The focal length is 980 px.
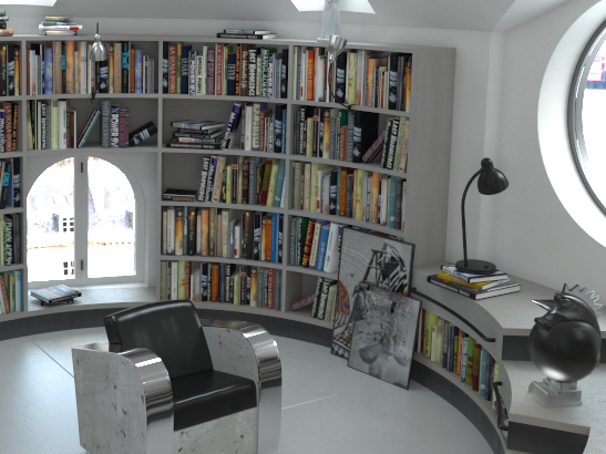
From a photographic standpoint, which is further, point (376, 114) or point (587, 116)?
point (587, 116)

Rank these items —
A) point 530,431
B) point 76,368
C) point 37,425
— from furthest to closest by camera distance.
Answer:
1. point 37,425
2. point 76,368
3. point 530,431

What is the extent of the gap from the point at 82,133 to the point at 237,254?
1375 mm

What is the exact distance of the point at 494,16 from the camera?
5647mm

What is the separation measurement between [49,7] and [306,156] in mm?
2036

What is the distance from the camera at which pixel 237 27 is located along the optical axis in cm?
689

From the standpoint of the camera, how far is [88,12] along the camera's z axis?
669 centimetres

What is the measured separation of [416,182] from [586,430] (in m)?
2.05

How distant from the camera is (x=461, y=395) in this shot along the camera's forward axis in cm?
587

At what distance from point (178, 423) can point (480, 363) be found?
6.08ft

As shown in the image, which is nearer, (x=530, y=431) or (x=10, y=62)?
(x=530, y=431)

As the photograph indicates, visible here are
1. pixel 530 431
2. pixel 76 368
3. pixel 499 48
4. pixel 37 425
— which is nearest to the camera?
pixel 530 431

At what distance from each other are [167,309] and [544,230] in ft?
7.46

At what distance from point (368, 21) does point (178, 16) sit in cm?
137

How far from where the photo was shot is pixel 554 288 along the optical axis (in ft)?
19.5

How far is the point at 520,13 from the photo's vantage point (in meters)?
5.62

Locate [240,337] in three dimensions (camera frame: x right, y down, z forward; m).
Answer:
(-0.32, 0.56, 5.09)

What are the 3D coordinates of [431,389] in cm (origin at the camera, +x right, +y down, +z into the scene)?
(77, 97, 617)

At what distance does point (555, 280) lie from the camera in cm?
592

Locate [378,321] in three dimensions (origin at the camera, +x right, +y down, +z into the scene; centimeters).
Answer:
(47, 59, 632)

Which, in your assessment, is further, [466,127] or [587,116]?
[587,116]

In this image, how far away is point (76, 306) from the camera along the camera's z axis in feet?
22.5

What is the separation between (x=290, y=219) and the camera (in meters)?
6.78
